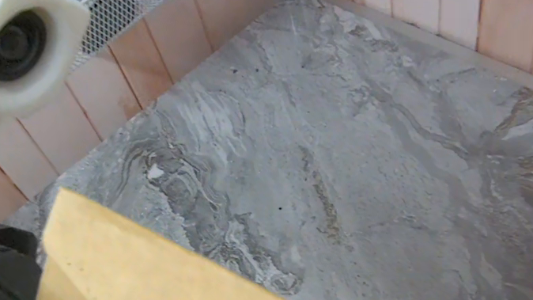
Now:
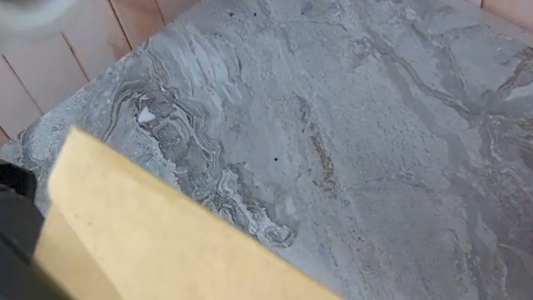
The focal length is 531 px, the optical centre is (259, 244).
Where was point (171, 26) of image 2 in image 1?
[178, 85]
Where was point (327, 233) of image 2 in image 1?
[332, 280]
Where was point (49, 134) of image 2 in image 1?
[64, 194]
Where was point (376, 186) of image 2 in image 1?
[378, 230]
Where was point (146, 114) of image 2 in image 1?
[155, 170]
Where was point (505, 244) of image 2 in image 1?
[510, 283]
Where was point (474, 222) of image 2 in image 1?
[478, 261]
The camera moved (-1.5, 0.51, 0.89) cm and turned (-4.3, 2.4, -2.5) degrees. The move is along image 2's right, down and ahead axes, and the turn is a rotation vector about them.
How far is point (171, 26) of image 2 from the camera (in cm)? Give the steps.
Same point in image 1: (178, 85)
Lens distortion: small, but non-square pixels can throw off triangulation
Depth by eye ≈ 63.6 cm
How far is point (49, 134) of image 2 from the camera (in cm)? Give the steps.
Same point in image 1: (64, 194)
Lens distortion: small, but non-square pixels can throw off triangulation
Depth by eye ≈ 59.1 cm
